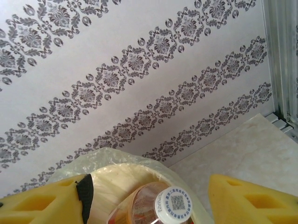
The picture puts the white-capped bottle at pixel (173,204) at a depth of 15.9 centimetres.
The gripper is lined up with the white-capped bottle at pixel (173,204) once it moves 2.1 centimetres right and 6.8 centimetres down.
